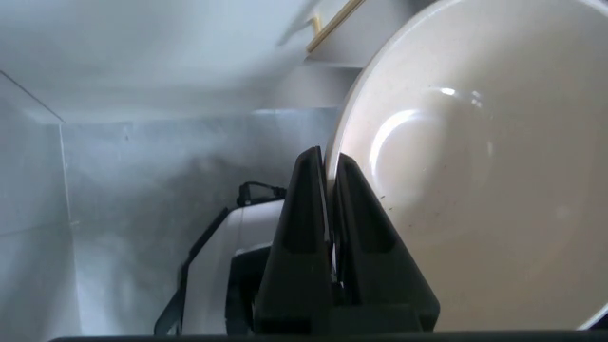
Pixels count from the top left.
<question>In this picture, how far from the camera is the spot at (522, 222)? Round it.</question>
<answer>16 cm</answer>
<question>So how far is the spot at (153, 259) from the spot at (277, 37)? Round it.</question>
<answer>67 cm</answer>
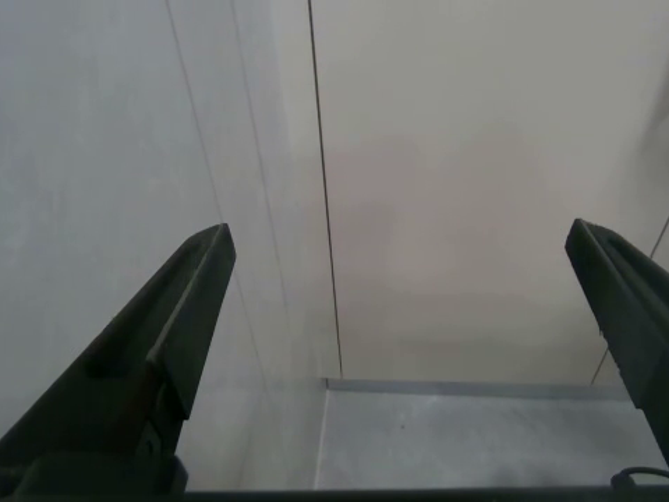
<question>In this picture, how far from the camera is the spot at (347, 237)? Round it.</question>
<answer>53 cm</answer>
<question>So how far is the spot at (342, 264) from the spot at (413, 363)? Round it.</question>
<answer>22 cm</answer>
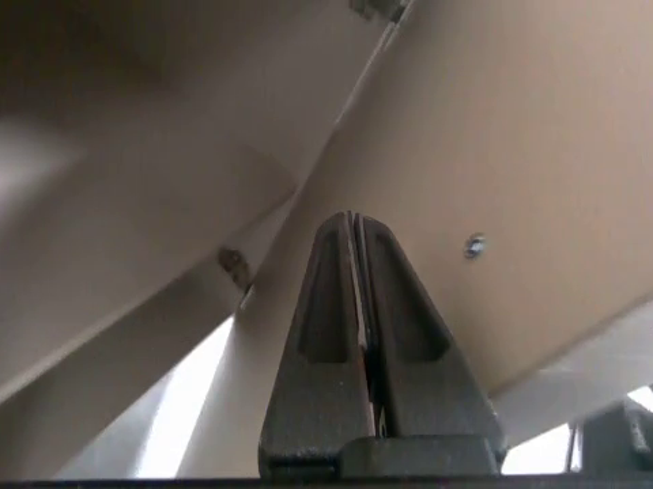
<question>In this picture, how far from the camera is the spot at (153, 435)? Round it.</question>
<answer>64 cm</answer>
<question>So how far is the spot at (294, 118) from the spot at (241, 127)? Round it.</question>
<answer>7 cm</answer>
